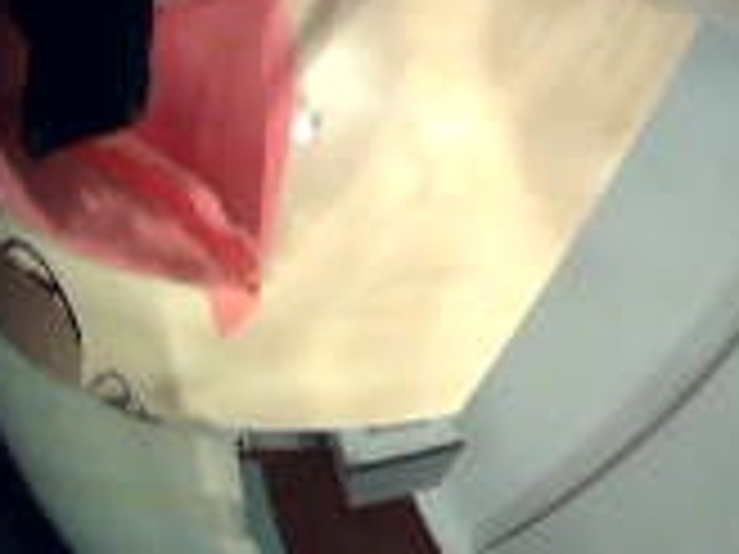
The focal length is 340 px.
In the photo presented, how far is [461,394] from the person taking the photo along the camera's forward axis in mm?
457

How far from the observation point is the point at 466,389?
451mm

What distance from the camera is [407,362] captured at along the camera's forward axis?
37.2cm

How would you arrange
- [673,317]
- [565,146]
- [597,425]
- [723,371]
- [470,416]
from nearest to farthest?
[565,146] → [723,371] → [673,317] → [597,425] → [470,416]

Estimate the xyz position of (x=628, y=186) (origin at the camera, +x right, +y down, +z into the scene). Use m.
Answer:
(0.561, -0.177, 0.582)

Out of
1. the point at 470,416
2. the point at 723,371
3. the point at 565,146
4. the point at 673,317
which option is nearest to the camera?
the point at 565,146

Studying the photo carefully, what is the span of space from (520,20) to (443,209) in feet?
0.471

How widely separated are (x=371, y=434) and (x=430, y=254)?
3.344 feet

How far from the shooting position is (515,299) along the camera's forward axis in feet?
1.119

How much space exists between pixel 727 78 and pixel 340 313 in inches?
31.18

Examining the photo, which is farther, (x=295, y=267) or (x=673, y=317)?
(x=673, y=317)

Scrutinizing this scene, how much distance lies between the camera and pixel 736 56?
28.0 centimetres

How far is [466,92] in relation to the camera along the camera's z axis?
184mm

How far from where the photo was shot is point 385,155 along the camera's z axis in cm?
21.0

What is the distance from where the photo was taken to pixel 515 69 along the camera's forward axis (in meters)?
0.175

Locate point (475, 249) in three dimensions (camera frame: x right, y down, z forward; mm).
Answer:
(86, -21, 279)

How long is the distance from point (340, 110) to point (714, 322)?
28.57 inches

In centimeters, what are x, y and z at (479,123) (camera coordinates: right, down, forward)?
(6.6, -9.9, 20.0)

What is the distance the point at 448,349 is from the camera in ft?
1.218

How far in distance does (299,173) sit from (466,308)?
0.662ft

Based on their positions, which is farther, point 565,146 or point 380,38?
point 565,146

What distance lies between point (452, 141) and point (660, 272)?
2.074 ft

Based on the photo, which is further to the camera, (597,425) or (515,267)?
(597,425)
